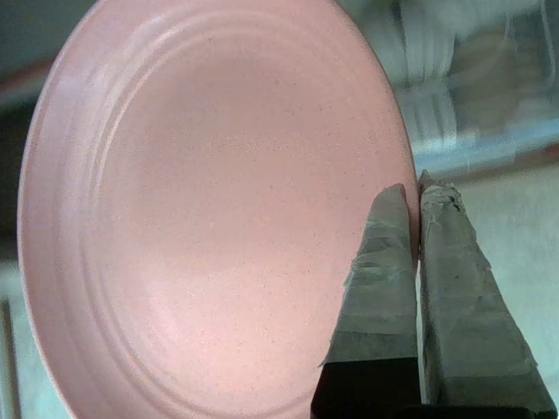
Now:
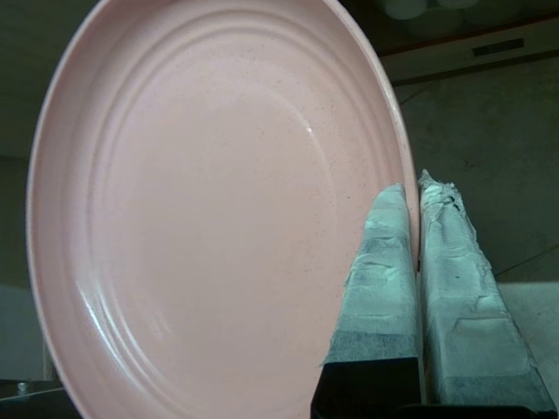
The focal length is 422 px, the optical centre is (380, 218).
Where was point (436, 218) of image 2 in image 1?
moved
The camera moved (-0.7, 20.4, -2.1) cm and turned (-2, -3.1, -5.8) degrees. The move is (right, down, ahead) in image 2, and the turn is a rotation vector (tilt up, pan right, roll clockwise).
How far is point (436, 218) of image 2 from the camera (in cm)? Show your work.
Same point in image 1: it moved, so can't triangulate
Depth by eye: about 12.6 cm
